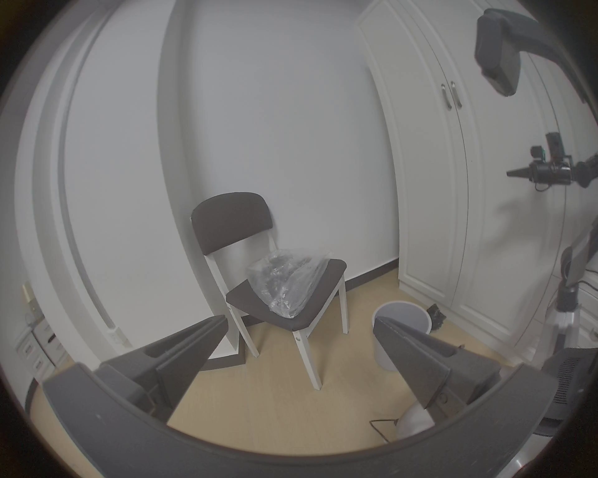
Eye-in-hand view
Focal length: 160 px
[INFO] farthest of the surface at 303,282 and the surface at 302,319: surface at 303,282
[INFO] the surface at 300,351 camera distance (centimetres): 42.9
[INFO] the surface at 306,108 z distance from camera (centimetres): 75.7
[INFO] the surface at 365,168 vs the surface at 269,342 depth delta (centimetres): 13.3
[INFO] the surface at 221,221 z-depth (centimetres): 58.2
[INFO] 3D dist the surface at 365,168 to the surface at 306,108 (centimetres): 51.8
